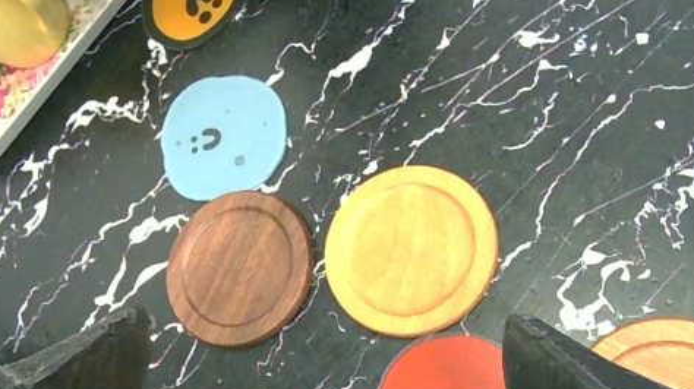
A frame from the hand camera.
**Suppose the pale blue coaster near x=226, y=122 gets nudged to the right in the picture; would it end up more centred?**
Yes.

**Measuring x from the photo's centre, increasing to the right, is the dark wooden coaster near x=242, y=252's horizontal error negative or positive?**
Negative.

